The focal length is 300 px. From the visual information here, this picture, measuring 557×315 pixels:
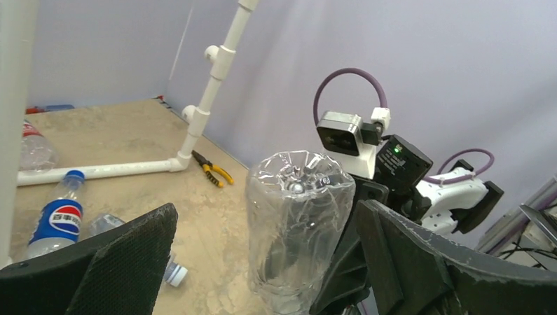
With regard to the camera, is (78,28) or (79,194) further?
(78,28)

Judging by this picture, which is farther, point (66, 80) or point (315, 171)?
point (66, 80)

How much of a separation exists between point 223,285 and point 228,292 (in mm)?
15

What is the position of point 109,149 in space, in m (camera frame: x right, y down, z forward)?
(-0.392, -0.019, 0.708)

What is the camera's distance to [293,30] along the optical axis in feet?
2.585

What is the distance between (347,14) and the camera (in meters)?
0.716

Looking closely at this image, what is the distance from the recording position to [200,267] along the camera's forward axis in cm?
56.7

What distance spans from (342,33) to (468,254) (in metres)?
0.741

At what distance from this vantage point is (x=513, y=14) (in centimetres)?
57.6

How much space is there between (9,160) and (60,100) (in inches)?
21.66

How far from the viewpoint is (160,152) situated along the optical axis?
2.565ft

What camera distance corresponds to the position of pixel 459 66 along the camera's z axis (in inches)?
25.25

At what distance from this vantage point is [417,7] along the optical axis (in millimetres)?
647

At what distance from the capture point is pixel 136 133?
0.802m

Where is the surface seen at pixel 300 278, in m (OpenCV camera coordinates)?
(0.014, 0.077, 0.191)

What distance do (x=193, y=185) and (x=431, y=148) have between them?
58.4 cm

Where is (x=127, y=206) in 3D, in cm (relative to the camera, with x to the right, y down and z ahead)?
(-29.7, 9.8, 60.1)

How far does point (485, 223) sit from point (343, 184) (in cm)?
72.3

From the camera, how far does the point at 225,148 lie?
0.996m

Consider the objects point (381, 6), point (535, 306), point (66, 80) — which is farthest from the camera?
point (66, 80)

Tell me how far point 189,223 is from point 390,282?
58.7cm

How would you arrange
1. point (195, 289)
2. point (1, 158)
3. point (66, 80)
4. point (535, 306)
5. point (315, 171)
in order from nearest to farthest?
point (535, 306)
point (315, 171)
point (1, 158)
point (195, 289)
point (66, 80)
